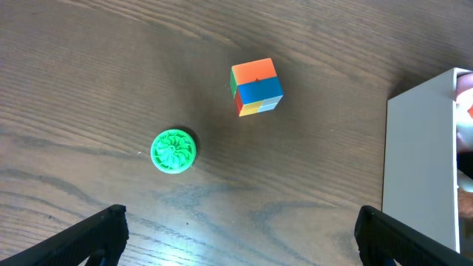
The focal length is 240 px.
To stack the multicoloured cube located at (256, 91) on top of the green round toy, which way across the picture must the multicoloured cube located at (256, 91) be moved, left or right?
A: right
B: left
B
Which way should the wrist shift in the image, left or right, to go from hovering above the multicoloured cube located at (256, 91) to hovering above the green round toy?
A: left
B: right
A
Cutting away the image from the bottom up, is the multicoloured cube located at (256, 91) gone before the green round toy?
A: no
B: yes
A
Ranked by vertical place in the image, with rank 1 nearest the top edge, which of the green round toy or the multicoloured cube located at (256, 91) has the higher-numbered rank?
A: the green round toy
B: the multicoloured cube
A
